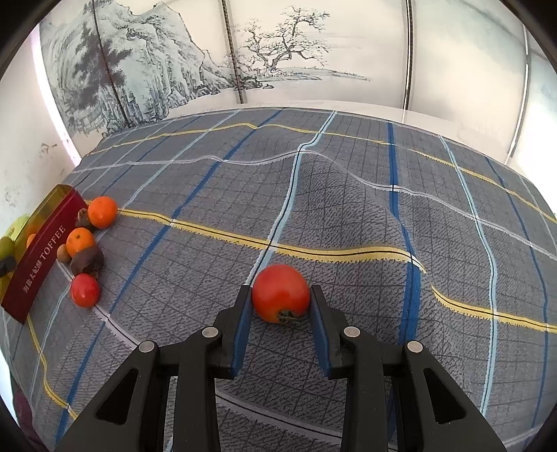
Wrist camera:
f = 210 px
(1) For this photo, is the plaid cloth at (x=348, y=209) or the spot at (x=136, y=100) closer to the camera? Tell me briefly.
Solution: That's the plaid cloth at (x=348, y=209).
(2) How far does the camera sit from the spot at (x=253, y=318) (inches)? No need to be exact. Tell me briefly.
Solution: Maybe 5 inches.
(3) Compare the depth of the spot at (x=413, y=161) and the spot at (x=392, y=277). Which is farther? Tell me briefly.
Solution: the spot at (x=413, y=161)
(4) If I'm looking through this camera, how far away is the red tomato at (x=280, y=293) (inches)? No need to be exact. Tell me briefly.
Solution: Around 4 inches.
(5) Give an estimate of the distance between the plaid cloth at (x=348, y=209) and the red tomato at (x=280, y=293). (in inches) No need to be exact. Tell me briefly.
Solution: Best guess: 3 inches.
